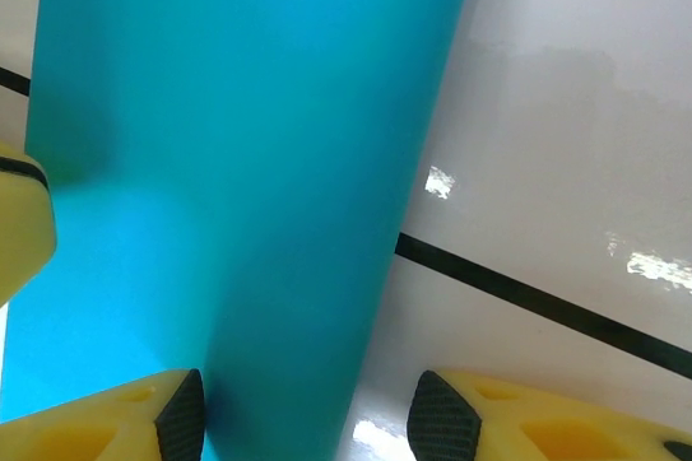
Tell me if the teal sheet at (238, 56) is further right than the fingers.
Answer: No.
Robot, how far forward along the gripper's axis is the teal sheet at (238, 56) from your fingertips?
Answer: I'd say 0.026 metres.
